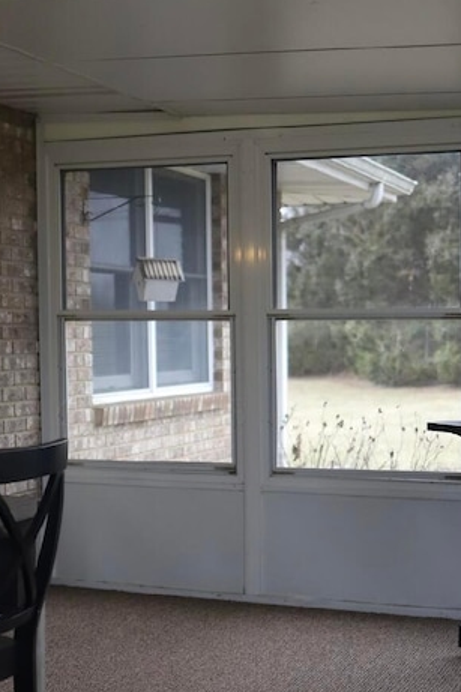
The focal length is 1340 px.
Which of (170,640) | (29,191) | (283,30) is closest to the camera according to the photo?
(283,30)

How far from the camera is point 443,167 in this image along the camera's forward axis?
20.9 ft

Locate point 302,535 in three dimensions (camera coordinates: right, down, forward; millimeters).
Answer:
(353, 928, 6565)

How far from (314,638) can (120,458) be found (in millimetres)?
1555

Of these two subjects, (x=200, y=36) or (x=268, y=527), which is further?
(x=268, y=527)

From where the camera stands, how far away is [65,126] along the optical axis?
6968 millimetres

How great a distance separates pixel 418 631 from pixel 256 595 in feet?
3.04

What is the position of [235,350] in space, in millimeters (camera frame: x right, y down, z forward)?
(21, 24, 6719)

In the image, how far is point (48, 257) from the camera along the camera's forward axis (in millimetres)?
6980

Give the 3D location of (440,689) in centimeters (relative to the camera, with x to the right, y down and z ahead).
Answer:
(80, 131, 508)

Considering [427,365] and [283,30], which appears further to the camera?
[427,365]

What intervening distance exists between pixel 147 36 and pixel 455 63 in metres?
1.21

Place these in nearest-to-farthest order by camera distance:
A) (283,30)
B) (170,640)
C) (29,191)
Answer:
1. (283,30)
2. (170,640)
3. (29,191)

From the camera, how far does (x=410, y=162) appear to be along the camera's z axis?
6428mm

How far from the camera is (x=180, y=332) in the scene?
270 inches

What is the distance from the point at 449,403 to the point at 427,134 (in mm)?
1259

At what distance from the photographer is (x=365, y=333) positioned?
21.4ft

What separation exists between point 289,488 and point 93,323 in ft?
4.45

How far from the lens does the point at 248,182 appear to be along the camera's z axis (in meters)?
6.65

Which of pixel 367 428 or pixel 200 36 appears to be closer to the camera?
pixel 200 36

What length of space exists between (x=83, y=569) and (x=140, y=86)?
2572mm

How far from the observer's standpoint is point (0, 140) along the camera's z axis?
21.8ft

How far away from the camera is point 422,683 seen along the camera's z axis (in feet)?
17.0
